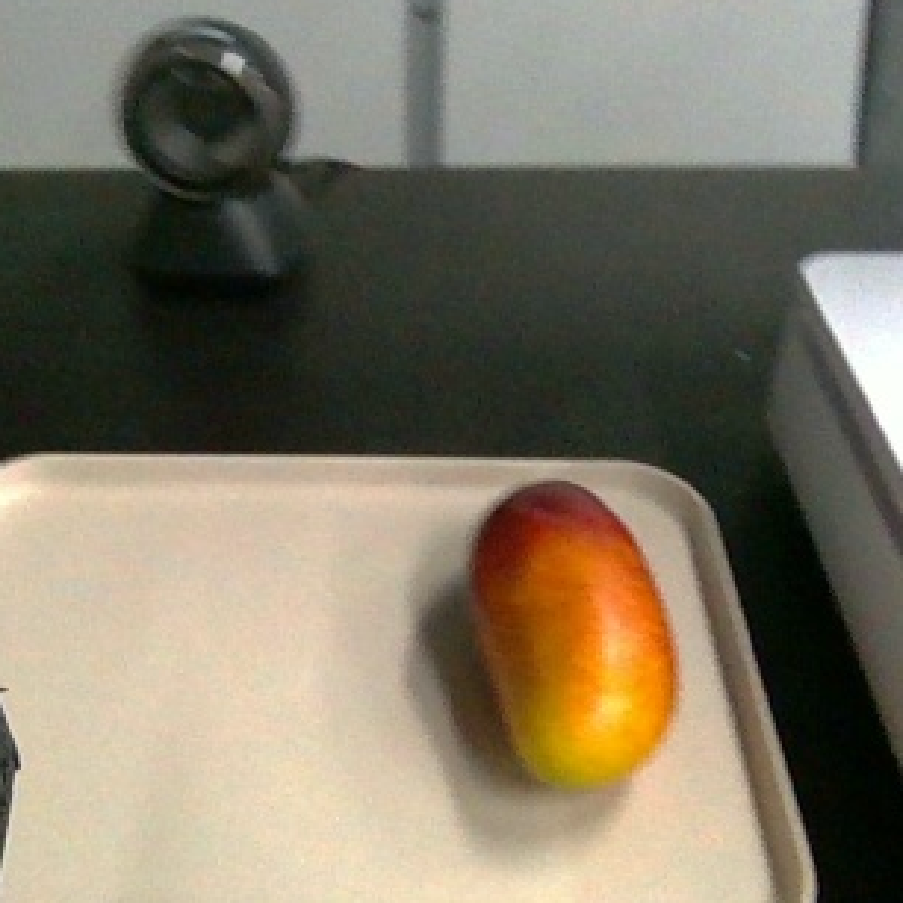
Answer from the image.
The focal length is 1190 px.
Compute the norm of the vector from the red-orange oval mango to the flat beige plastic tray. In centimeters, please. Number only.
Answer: 15.0
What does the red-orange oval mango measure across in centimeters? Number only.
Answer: 5.8
